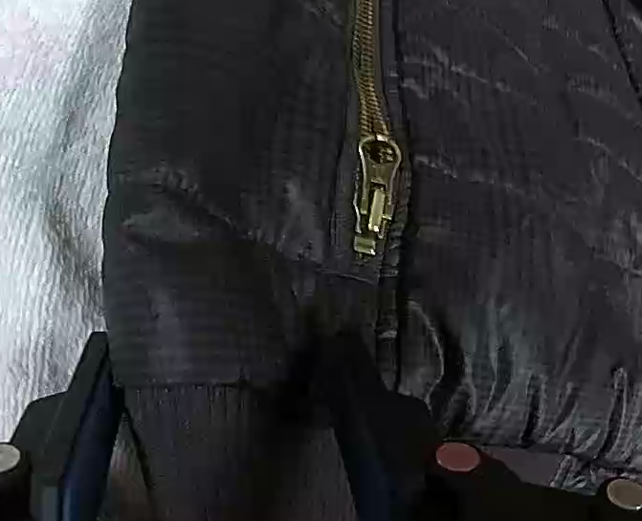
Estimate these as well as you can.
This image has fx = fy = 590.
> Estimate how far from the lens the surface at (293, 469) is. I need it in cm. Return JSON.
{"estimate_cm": 11.4}
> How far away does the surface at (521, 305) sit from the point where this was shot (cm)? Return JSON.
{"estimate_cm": 16.3}
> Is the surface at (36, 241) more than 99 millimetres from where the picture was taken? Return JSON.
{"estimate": true}
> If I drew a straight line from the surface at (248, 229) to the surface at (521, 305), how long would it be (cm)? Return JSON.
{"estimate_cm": 8.5}
